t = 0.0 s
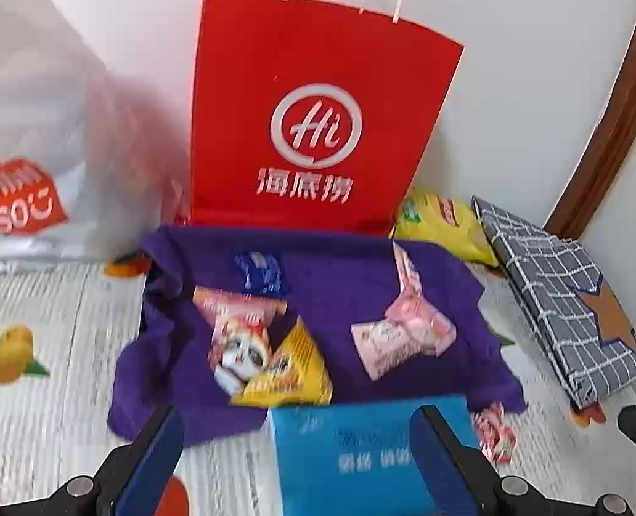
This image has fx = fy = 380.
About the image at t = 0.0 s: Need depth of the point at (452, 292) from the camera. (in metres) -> Looks like 0.414 meters.
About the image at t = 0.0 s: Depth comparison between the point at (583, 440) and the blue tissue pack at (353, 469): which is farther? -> Probably the point at (583, 440).
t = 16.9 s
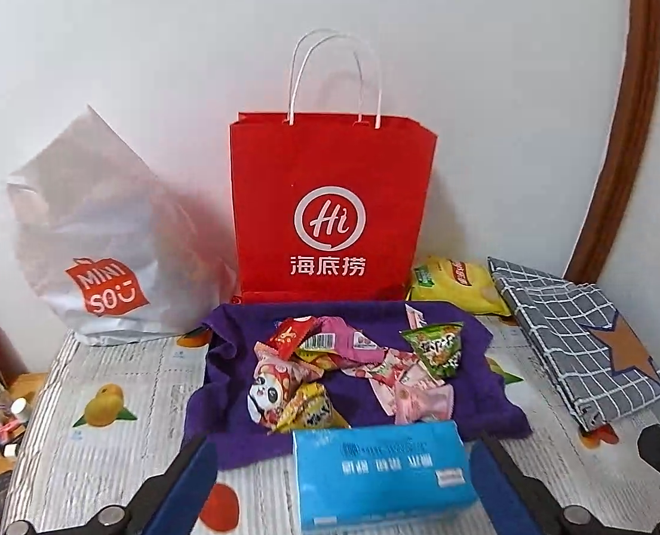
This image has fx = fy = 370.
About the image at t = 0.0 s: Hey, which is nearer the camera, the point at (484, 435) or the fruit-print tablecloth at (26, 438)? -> The fruit-print tablecloth at (26, 438), I think.
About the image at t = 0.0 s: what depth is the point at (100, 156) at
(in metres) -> The depth is 0.277 meters.
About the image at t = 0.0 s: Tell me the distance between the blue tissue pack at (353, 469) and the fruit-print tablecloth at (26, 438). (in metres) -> About 0.251 meters.
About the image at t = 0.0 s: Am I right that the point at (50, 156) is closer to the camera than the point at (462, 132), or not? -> yes
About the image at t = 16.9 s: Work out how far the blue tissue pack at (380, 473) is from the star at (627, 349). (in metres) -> Looks like 0.522 meters.
